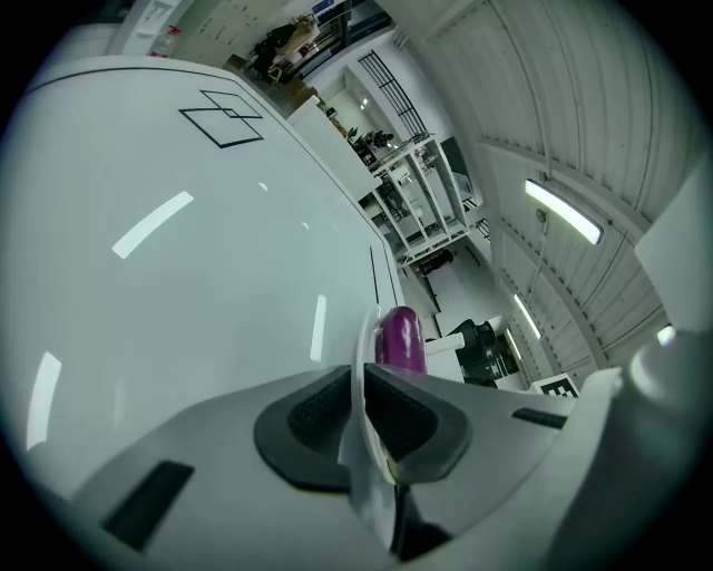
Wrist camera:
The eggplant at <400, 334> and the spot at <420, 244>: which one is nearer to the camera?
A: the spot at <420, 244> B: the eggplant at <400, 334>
B

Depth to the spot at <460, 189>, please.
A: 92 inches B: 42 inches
A

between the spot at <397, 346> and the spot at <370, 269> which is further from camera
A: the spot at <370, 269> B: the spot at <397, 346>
A

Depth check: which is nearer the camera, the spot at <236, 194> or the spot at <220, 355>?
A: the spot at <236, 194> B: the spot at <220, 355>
B

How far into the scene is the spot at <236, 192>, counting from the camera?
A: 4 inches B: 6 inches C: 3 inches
A

